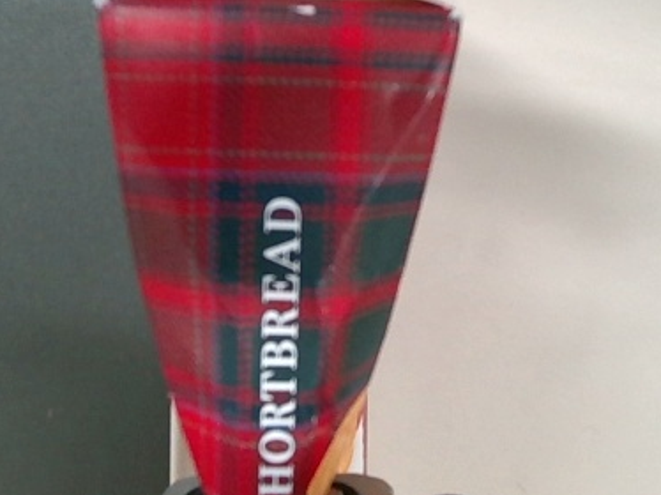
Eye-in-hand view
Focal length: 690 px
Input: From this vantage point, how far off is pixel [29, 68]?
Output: 0.217 m
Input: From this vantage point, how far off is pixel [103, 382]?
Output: 0.253 m
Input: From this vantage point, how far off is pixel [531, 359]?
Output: 0.259 m
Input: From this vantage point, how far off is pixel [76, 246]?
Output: 0.236 m
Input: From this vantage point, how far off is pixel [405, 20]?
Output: 0.072 m
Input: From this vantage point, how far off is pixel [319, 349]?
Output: 0.079 m
